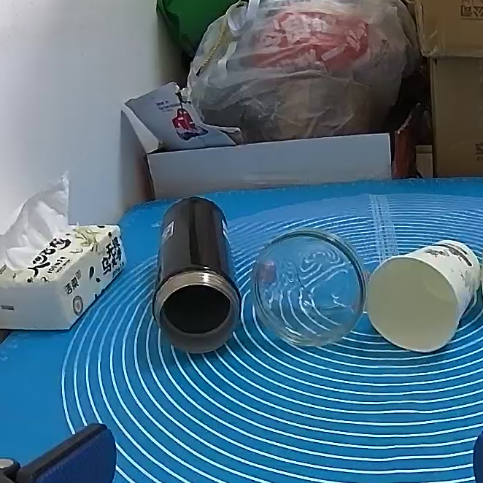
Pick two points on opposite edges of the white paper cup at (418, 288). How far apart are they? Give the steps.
Physical span ~ 6.8 cm
Edges: (377, 266), (464, 314)
Span in the image = sqrt((464 - 377)**2 + (314 - 266)**2) = 99 px
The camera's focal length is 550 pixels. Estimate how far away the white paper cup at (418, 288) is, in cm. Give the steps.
Depth = focal length * physical span / span in the image = 550 * 6.8 / 99 = 37.8 cm
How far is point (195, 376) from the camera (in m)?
0.382
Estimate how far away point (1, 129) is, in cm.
47.8
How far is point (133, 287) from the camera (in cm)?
52.6
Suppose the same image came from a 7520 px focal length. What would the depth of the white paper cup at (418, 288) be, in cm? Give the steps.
Depth = focal length * physical span / span in the image = 7520 * 6.8 / 99 = 516.5 cm
